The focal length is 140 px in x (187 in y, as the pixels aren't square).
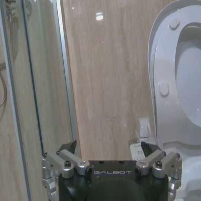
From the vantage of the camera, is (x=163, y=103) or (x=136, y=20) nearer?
(x=163, y=103)

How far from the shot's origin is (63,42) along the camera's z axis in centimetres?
87.4

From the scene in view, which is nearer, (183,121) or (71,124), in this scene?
(183,121)

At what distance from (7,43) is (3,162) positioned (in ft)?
2.350

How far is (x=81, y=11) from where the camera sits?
895mm

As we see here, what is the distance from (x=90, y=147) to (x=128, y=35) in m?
0.597

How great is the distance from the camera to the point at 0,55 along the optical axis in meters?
0.885

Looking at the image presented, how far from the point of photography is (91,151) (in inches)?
35.06

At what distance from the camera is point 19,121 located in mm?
446

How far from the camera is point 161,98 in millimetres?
500

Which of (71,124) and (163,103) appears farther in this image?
(71,124)

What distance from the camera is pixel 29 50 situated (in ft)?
1.744

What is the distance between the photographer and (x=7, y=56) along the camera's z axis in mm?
472

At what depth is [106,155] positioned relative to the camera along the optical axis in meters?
0.882

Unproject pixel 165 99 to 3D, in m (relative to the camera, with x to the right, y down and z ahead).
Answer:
(0.241, -0.003, 0.498)

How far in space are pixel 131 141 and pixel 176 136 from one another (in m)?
0.378

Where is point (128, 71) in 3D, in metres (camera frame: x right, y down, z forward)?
(0.182, -0.144, 0.875)

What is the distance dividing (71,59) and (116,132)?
468mm

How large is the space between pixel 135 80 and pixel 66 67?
1.471ft

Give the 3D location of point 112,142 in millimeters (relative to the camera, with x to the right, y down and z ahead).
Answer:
(74, 206, 881)

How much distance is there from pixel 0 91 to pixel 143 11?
3.315ft
